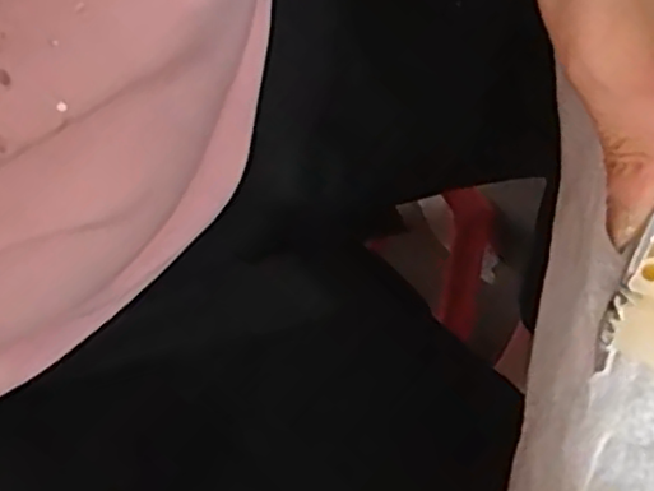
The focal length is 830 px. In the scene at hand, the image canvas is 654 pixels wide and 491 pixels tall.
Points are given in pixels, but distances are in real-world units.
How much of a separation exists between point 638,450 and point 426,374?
182 millimetres

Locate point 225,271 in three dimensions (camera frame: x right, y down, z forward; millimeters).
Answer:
(-43, 11, 380)

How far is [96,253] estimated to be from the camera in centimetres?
27.9

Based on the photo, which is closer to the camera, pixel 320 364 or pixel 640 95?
pixel 640 95

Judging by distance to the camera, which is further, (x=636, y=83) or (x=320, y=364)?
(x=320, y=364)

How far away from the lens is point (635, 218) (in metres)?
0.204

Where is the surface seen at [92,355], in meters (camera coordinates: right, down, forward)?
(-0.093, 0.044, 0.364)

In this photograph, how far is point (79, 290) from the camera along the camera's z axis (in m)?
0.292

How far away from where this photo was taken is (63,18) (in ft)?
0.798

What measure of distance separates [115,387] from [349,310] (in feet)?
0.335

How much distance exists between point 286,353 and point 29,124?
18.0 centimetres

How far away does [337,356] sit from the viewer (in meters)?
0.386

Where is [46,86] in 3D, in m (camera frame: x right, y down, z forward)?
(-0.075, -0.044, 0.240)

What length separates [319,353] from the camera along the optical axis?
1.263 ft

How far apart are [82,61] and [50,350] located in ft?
0.385

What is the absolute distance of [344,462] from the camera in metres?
0.378

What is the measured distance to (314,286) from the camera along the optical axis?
0.386m

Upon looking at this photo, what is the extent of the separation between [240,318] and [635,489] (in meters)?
0.215

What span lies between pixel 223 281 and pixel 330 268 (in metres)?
0.047

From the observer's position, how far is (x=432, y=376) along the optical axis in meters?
0.384

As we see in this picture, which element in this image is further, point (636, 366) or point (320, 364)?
point (320, 364)
